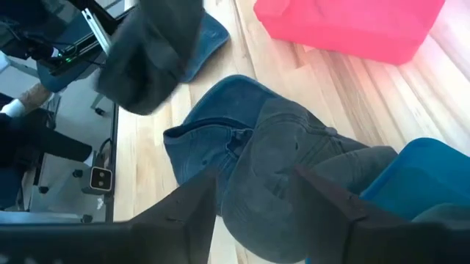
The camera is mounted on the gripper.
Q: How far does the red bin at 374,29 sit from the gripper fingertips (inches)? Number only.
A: 12.2
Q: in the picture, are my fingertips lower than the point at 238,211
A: no
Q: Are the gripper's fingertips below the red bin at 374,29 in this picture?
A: yes
